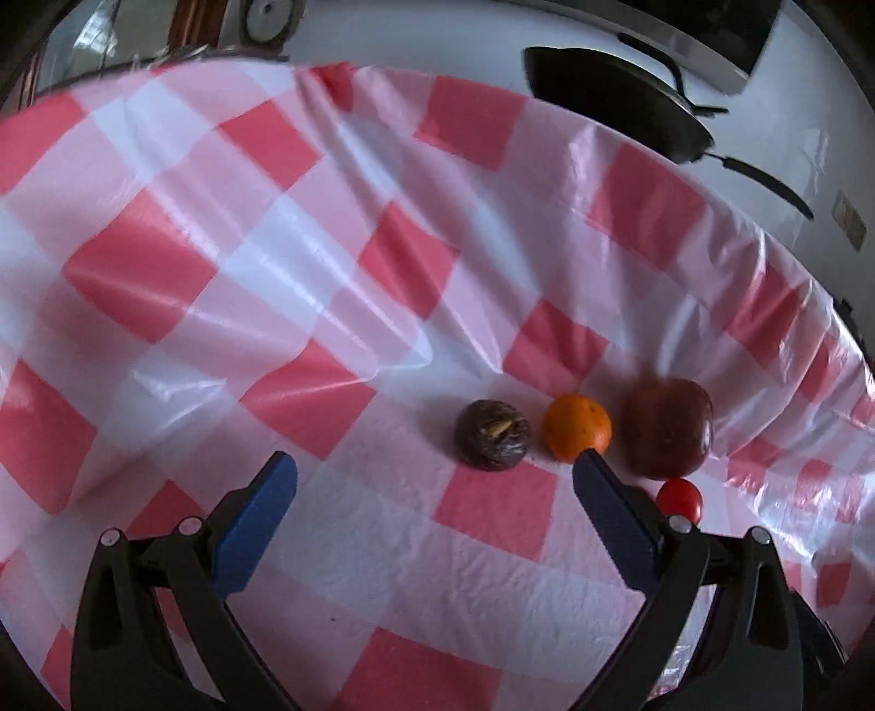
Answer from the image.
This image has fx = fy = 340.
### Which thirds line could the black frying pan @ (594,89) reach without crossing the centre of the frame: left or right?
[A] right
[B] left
[A] right

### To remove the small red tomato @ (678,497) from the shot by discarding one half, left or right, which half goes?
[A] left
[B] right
[B] right

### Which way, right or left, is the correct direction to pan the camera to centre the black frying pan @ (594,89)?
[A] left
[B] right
[B] right

